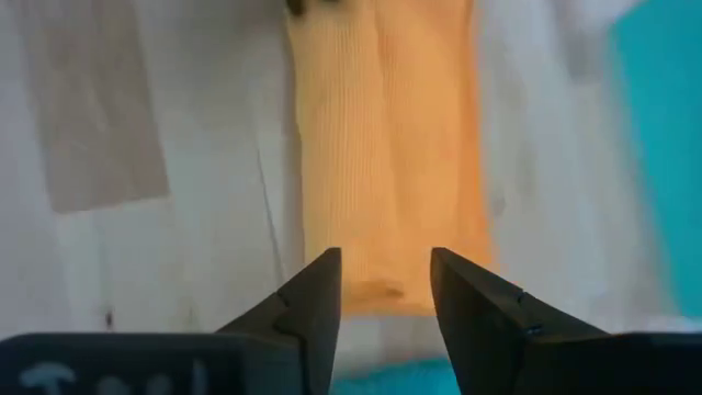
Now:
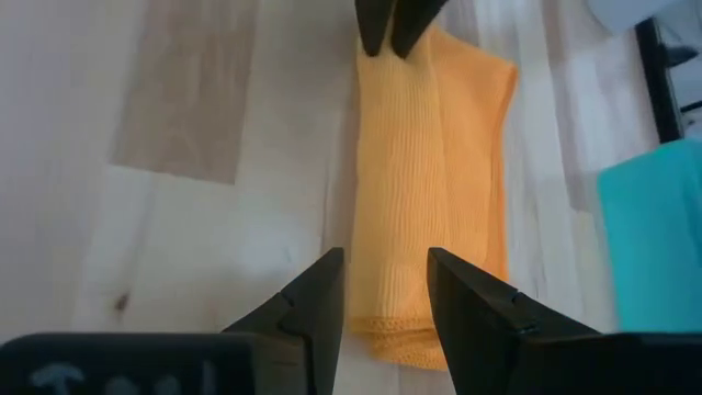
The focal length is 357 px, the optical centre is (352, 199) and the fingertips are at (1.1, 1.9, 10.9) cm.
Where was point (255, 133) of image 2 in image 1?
[171, 137]
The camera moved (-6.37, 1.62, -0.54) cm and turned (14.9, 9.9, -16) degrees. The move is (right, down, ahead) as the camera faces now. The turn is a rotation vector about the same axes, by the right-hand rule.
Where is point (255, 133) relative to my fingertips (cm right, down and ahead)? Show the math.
Match in image 1: (171, 137)
Lens distortion: small
Without the rotation = (171, 137) rotated by (-14.9, -9.9, 16) degrees = (107, 168)
Disparity in x = 107 - 255 = -148 px
Pixels from centre = 107 - 352 = -245 px
Depth = (focal length * move right - pixels from centre * move ahead) / disparity = (357 * (-6.37) - (-245) * (-0.54)) / (-148) = (-2274.09 - 132.3) / (-148) = -2406.39 / (-148) = 16.3 cm
Right of the camera = (x - centre x) * depth / focal length = (255 - 352) * 16.3 / 357 = -4.4 cm
Down from the camera = (y - centre y) * depth / focal length = (133 - 199) * 16.3 / 357 = -3.0 cm
Offset = (right, down, depth) - fingertips = (-4.4, -3.0, 16.3) - (1.1, 1.9, 10.9) = (-5.5, -4.9, 5.4) cm
Between the fingers? no
